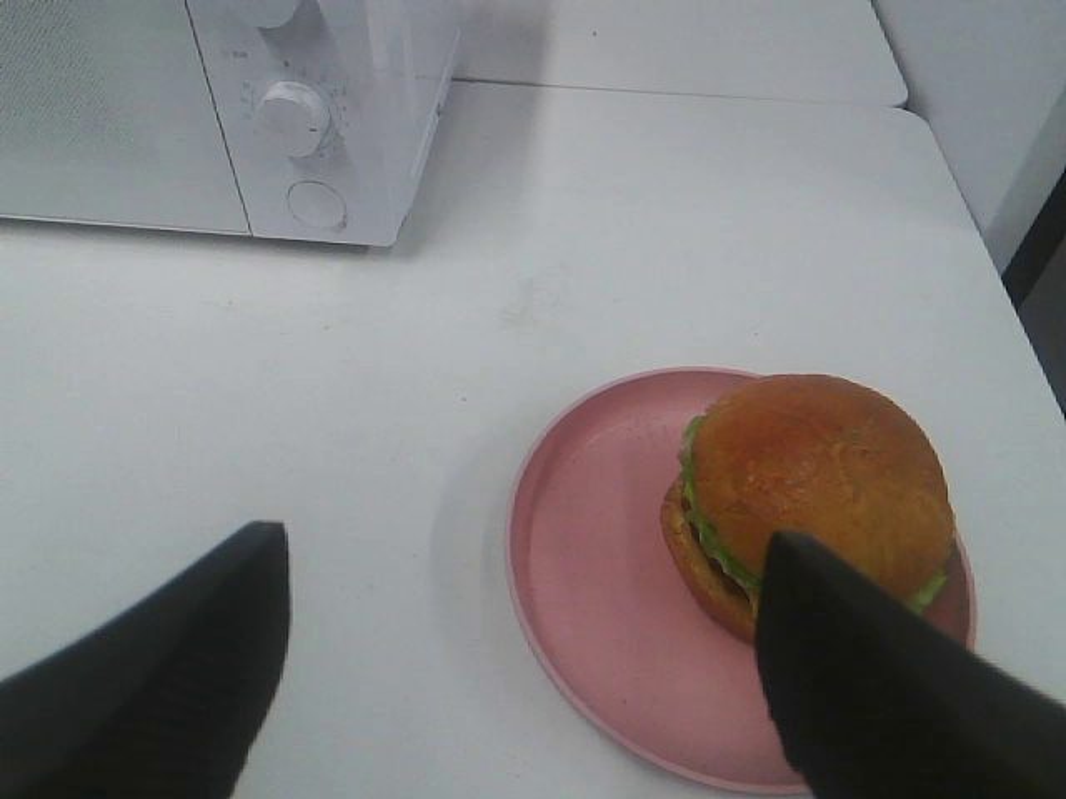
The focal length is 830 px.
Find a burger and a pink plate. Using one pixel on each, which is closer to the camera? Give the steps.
Burger: pixel (818, 501), depth ≈ 29.7 cm
Pink plate: pixel (585, 581), depth ≈ 37.4 cm
Comparison: 29.7 < 37.4
Closer: burger
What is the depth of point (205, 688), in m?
0.088
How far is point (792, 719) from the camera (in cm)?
11.1
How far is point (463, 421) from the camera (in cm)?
44.7
